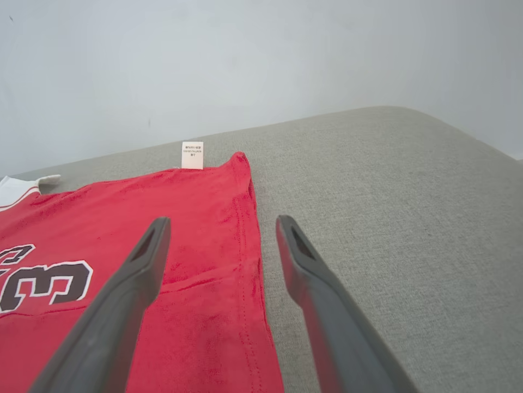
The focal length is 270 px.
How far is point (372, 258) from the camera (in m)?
0.200
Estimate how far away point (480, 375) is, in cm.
13.8
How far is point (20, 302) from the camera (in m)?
0.218
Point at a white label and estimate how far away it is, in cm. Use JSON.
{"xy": [192, 148], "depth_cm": 31.7}
